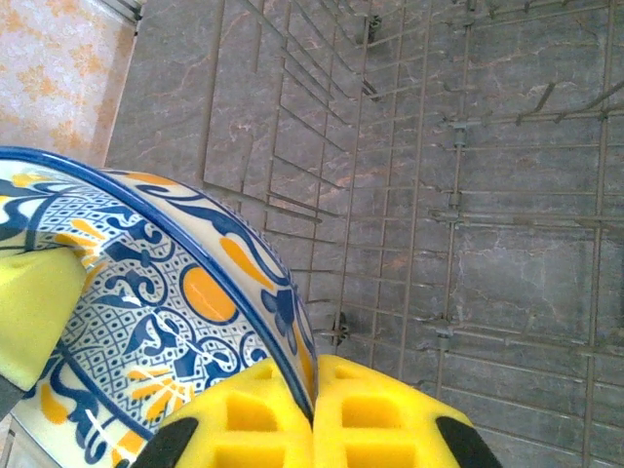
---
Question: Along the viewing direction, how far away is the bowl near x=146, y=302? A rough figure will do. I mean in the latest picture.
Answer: The bowl near x=146, y=302 sits about 14 centimetres away.

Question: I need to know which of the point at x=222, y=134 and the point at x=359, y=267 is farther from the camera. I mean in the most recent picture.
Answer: The point at x=222, y=134.

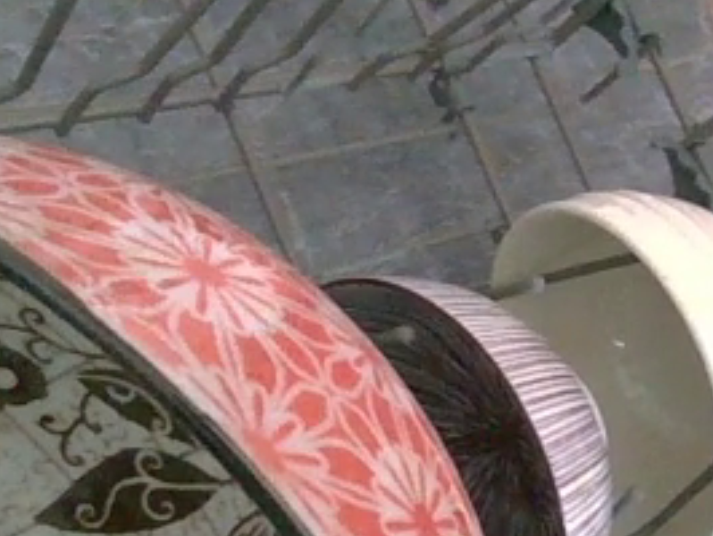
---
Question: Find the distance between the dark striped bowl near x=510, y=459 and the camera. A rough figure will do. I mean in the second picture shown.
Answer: Maybe 23 centimetres.

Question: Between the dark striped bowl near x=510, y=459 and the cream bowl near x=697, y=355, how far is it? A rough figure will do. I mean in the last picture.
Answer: The distance is about 7 centimetres.

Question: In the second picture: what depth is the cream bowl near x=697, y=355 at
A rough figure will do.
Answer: Approximately 27 centimetres.

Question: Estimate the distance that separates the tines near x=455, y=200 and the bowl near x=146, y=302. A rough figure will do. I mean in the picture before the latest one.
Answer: Approximately 31 centimetres.

